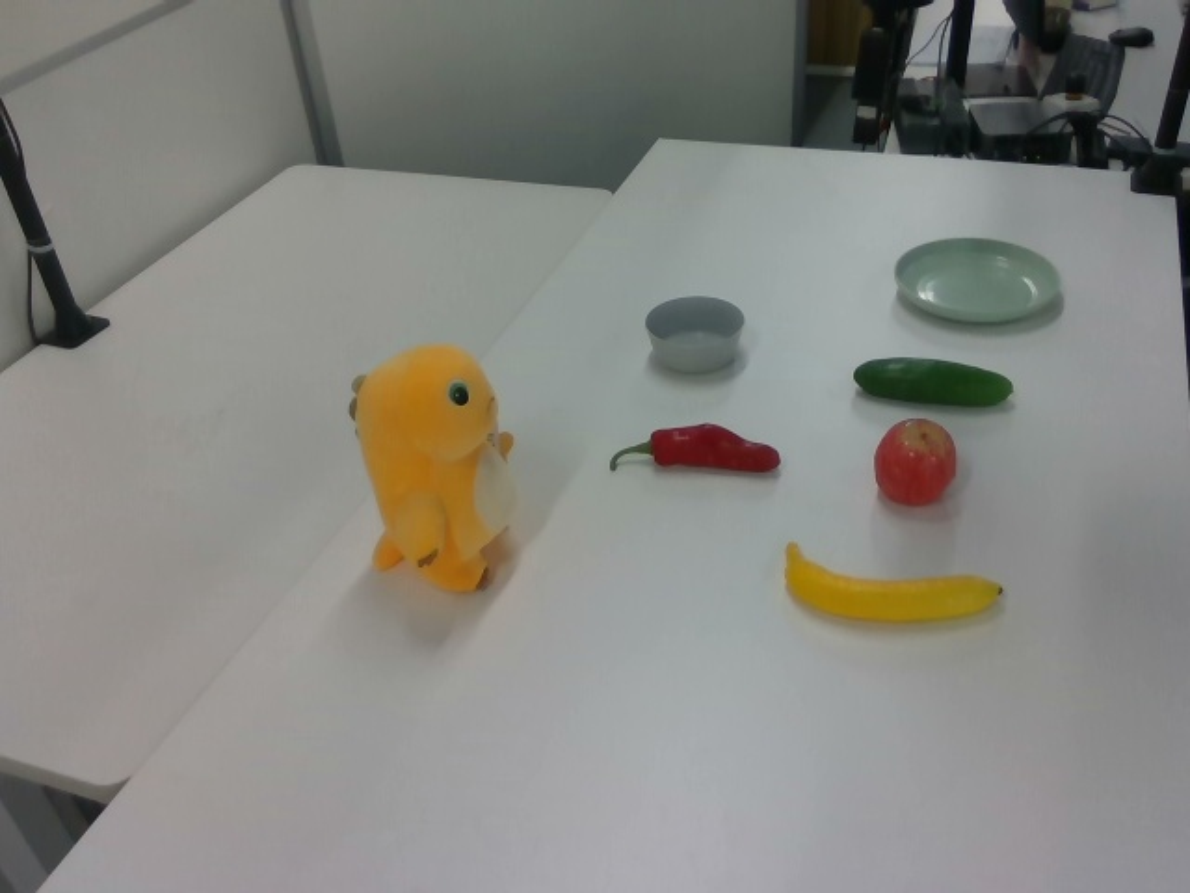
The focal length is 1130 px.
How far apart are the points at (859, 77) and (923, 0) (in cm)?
8.3
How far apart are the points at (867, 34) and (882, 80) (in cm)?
4.1
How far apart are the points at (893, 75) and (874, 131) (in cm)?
5.0
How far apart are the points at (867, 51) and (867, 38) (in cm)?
1.1
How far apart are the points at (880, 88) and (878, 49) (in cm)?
3.2
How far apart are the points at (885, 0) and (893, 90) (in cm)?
12.9
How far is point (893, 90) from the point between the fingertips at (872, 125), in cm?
4.9
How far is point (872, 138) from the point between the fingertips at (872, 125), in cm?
5.1
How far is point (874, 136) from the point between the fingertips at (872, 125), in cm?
5.1
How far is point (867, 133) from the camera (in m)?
1.019
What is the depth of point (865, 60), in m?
0.972
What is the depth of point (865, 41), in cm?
96.6
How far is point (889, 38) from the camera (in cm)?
95.8
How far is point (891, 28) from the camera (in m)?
0.980
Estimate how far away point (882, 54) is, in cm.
96.5
